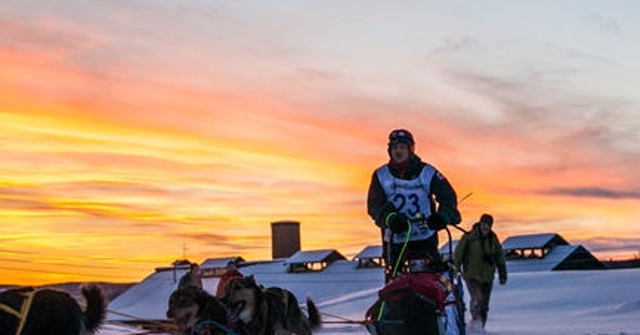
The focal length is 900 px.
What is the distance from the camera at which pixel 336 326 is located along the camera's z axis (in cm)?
1718

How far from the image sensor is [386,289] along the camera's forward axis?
30.2 ft

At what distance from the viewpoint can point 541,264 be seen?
48083 mm

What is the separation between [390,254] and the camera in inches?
391

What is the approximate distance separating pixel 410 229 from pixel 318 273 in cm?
3514

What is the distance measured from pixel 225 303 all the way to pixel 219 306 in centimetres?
7

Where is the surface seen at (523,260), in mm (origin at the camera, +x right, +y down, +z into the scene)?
(11501, 5252, 50142)

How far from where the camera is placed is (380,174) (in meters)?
9.81

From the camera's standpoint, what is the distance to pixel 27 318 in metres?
5.87

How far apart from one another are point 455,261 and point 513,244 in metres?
40.8

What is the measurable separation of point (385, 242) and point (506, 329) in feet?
20.0

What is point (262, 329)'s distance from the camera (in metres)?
7.33

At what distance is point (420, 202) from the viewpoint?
31.7 feet

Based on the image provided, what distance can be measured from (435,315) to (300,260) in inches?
1629

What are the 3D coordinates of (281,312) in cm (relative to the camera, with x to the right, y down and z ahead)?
(-33, 125, 777)

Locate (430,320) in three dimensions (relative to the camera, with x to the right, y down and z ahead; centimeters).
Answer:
(112, 155, 898)

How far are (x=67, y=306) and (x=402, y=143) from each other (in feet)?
15.1

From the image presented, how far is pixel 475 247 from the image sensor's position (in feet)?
43.2
